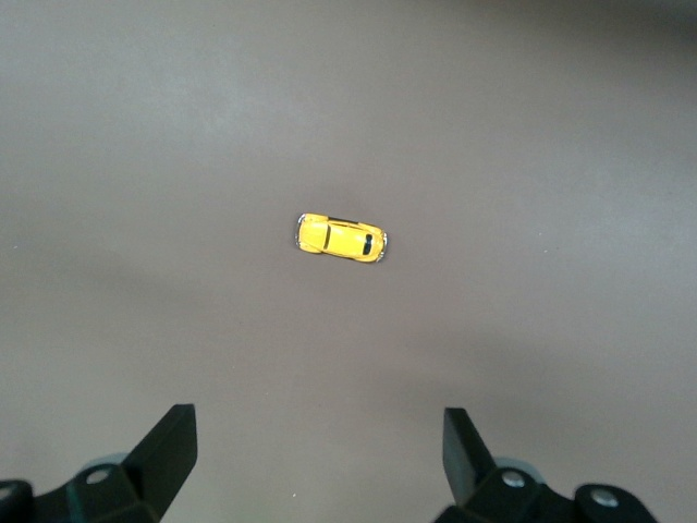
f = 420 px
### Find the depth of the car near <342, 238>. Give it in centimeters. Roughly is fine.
about 50 centimeters

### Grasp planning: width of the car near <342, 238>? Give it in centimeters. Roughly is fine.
about 5 centimeters

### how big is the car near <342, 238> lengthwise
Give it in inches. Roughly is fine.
about 4 inches

